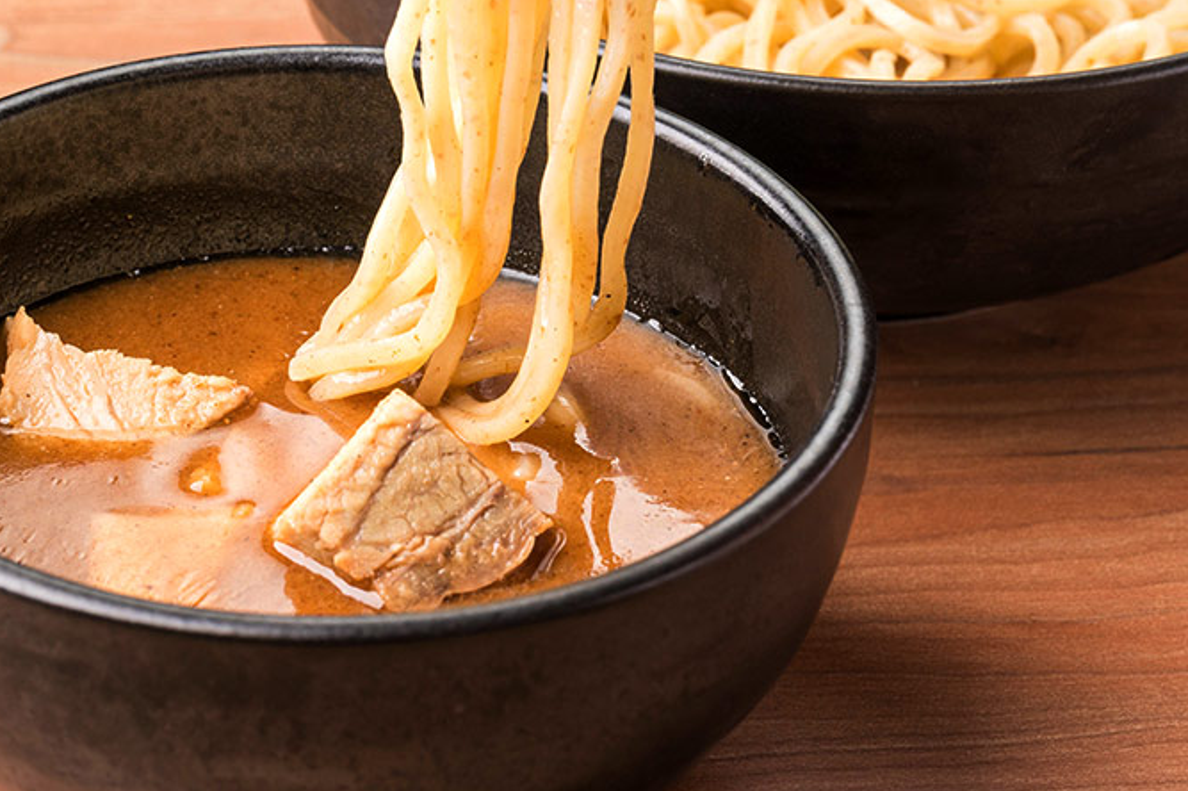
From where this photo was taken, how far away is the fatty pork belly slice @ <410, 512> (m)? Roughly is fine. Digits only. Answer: 0.39
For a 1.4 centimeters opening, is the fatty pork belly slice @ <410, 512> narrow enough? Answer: no
